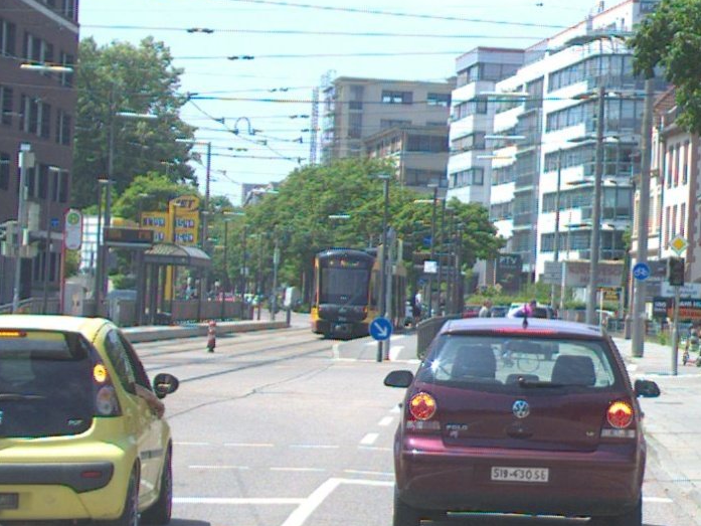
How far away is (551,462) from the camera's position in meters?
21.4

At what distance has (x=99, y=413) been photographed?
20.9 meters

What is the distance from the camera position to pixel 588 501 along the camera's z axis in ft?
70.4

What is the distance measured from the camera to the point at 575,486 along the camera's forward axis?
21.4 meters

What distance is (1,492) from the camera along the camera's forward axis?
2088 centimetres
